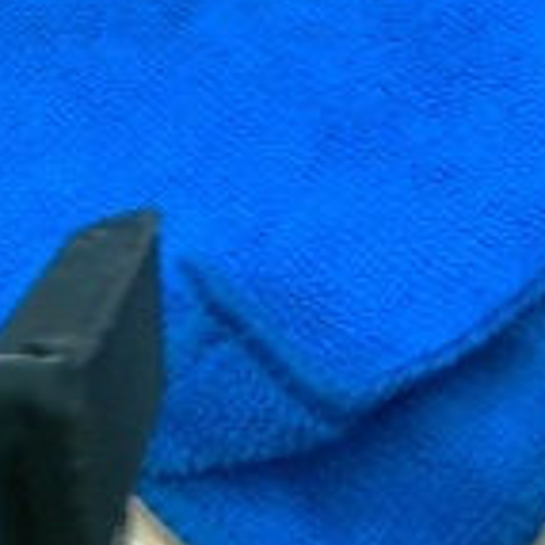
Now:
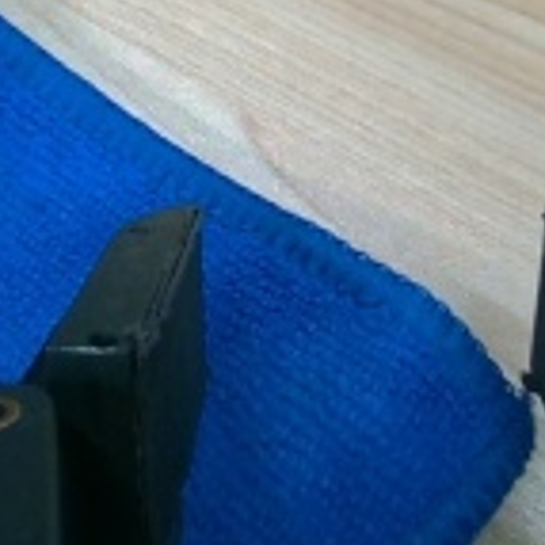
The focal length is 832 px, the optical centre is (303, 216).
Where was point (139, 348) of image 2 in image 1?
on the gripper
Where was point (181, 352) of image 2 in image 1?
on the gripper
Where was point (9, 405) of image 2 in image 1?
on the gripper
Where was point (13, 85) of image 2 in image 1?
out of view
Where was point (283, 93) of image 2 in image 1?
out of view
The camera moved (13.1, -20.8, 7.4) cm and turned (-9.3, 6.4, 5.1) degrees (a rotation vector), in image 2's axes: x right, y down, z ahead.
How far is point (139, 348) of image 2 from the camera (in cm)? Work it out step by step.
Same point in image 1: it moves with the camera, so can't triangulate
Depth ≈ 6.5 cm
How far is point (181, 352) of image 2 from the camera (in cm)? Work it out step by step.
Same point in image 1: it moves with the camera, so can't triangulate
Depth ≈ 7.8 cm
